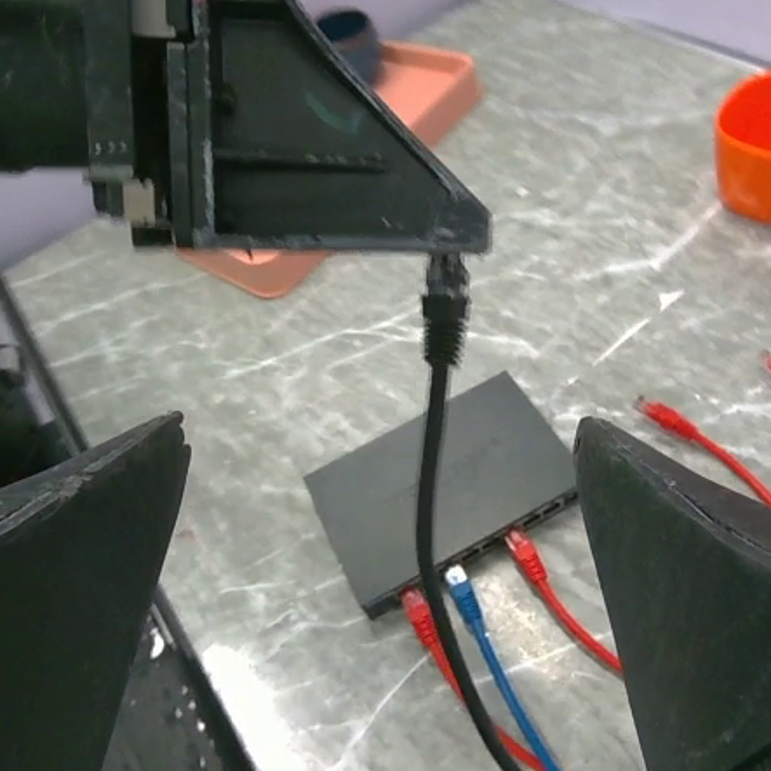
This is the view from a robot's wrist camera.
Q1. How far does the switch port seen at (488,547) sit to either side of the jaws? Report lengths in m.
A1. Right 0.058 m.

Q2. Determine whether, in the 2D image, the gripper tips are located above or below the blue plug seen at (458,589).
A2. Above.

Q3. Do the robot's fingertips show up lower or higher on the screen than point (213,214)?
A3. Lower.

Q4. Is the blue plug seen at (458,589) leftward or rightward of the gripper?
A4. Right.

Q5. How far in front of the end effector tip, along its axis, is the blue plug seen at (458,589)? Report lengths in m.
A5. About 0.068 m.

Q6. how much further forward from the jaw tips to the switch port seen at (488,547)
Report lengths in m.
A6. About 0.095 m.

